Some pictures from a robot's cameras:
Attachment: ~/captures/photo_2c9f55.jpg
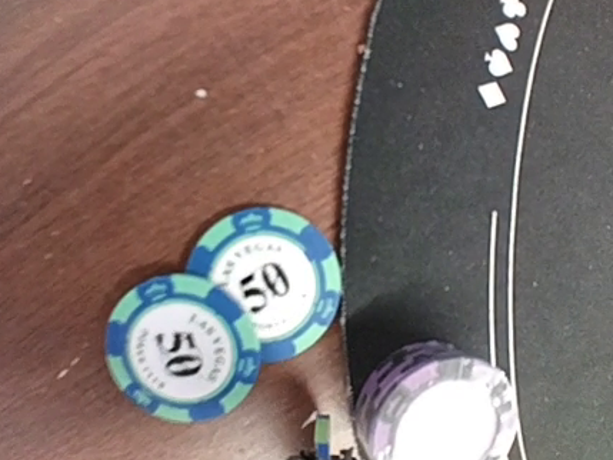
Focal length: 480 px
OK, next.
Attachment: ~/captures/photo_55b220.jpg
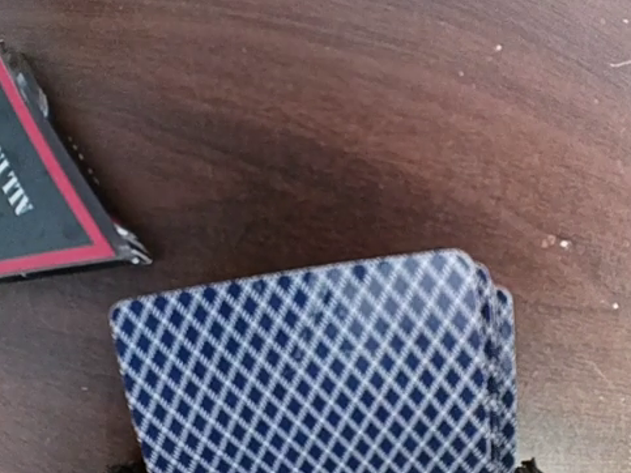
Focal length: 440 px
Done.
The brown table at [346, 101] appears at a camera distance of 4 inches.
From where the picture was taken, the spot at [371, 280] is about 3 inches away.
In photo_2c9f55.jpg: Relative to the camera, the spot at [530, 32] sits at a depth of 5 inches.
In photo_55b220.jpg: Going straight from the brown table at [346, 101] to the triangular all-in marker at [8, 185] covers 3 inches.
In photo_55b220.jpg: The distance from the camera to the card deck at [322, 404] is 3 inches.
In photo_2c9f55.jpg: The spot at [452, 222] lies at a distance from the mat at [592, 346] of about 3 inches.
